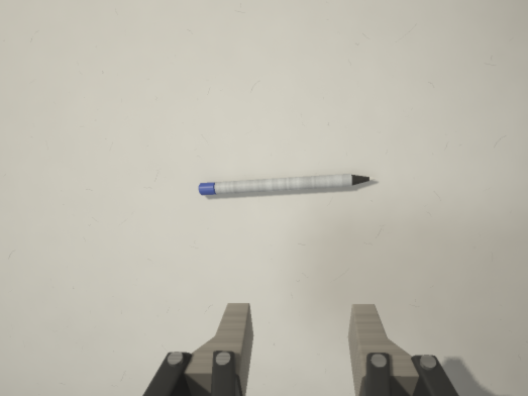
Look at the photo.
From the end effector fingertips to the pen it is 11.3 cm.
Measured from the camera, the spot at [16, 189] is 26.3 cm away.
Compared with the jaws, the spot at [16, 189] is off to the left.
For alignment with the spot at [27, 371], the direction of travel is left.
